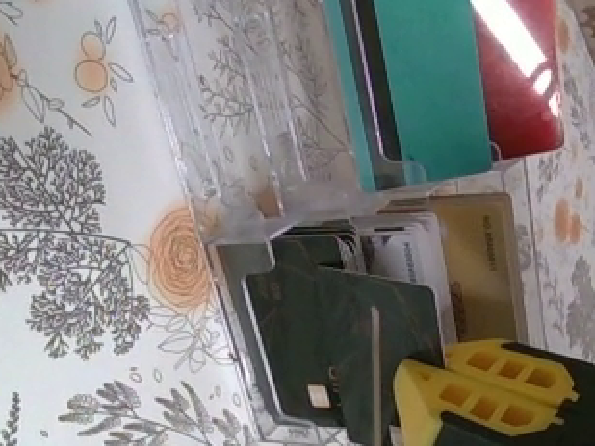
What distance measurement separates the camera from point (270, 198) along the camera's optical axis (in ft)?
1.101

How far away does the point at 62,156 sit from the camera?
0.254 metres

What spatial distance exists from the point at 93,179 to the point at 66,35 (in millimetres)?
48

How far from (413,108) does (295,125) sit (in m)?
0.072

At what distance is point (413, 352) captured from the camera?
27.6 cm

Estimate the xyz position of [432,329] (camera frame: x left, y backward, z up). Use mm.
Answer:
(-49, -270, -39)

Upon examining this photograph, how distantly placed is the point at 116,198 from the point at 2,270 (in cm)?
4.9

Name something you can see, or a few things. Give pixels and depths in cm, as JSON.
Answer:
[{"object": "red card", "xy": [520, 41], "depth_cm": 29.0}]

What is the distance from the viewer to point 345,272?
28.6 cm

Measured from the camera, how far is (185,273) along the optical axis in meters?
0.299

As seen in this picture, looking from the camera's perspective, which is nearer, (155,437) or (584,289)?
(155,437)

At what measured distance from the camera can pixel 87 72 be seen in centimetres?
26.1

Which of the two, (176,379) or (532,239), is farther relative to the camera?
(532,239)

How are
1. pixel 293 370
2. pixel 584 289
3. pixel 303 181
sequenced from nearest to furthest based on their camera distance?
pixel 293 370 → pixel 303 181 → pixel 584 289

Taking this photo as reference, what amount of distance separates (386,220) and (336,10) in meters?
0.083

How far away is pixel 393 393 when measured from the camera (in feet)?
0.937

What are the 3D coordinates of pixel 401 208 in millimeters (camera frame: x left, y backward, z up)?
(-43, -307, 6)

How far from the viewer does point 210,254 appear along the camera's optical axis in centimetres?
30.5
